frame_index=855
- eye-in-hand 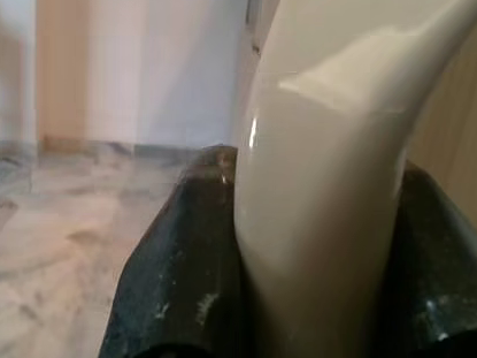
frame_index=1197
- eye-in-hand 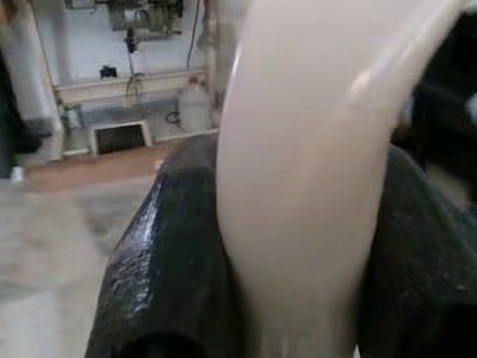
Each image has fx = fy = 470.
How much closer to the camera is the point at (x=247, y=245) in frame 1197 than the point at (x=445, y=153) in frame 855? 78.0 centimetres
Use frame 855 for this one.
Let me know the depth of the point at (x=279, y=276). roughly 6.1 centimetres
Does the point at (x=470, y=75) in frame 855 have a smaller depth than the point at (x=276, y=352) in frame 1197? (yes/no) no
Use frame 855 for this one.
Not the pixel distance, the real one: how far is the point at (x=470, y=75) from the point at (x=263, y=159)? roughly 86.3 centimetres
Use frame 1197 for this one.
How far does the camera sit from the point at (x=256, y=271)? roughly 6.3 centimetres
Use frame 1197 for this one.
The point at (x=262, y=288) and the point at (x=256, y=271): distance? roughly 0.3 centimetres
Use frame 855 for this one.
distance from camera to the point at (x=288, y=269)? roughly 6.1 centimetres
